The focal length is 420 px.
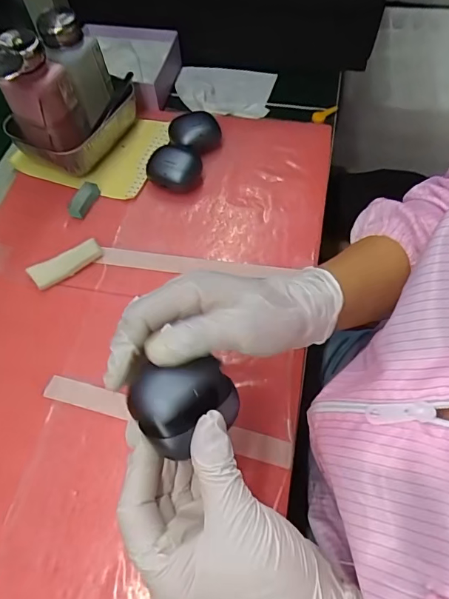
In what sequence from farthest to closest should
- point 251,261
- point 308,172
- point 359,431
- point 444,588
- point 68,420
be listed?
point 308,172
point 251,261
point 68,420
point 359,431
point 444,588

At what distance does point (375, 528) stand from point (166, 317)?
15.1cm

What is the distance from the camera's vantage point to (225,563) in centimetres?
19.0

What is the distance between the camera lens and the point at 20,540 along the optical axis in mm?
301

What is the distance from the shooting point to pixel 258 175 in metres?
0.463

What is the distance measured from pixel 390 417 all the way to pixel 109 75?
45.2cm

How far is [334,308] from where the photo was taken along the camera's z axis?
27.3 cm

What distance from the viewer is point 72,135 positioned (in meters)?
0.439

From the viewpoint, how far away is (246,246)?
0.413m

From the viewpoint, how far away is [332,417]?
0.252 metres

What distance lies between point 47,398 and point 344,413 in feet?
0.790

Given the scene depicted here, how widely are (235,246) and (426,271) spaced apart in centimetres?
19.7

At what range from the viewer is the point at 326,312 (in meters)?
0.270

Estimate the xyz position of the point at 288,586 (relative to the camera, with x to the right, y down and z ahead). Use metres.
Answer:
(0.029, 0.129, 0.189)

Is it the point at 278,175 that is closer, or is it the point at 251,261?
the point at 251,261

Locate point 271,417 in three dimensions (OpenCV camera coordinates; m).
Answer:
(0.042, 0.105, 0.371)

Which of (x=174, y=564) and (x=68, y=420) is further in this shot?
(x=68, y=420)

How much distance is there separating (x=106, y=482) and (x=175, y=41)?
519 mm

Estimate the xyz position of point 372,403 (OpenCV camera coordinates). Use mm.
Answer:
(82, 58, 233)

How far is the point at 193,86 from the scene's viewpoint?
53.5 cm

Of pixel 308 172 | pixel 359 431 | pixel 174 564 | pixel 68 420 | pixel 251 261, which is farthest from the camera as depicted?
pixel 308 172

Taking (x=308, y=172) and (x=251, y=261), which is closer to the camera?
(x=251, y=261)

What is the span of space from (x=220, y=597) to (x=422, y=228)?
264mm
